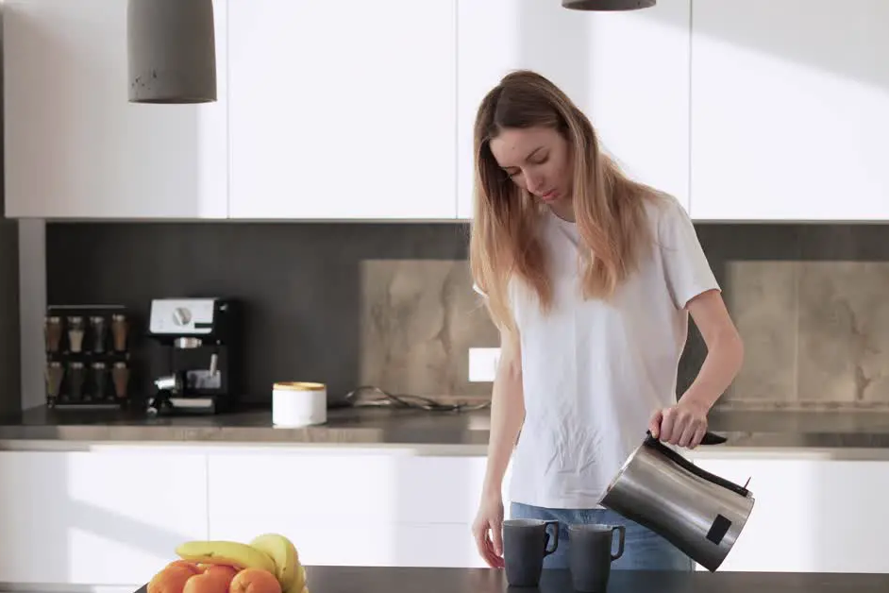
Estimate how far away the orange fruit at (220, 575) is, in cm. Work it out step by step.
Edges: (202, 566), (232, 580)
True span ≈ 4.0 cm
Apparent span = sqrt((232 - 202)^2 + (580 - 566)^2) = 33 px
Focal length ≈ 1360 px
Depth = focal length * true span / apparent span = 1360 * 4.0 / 33 = 164.8 cm
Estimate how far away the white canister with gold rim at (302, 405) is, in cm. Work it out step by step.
Edges: (272, 405), (327, 405)
True span ≈ 13.8 cm
Apparent span = 327 - 272 = 55 px
Depth = focal length * true span / apparent span = 1360 * 13.8 / 55 = 341.2 cm
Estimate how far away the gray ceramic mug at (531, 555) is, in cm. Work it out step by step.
Edges: (530, 518), (530, 587)
True span ≈ 9.1 cm
Apparent span = 587 - 518 = 69 px
Depth = focal length * true span / apparent span = 1360 * 9.1 / 69 = 179.4 cm
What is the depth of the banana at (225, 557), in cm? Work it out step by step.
Edges: (175, 549), (274, 562)
True span ≈ 12.4 cm
Apparent span = sqrt((274 - 175)^2 + (562 - 549)^2) = 100 px
Depth = focal length * true span / apparent span = 1360 * 12.4 / 100 = 168.6 cm
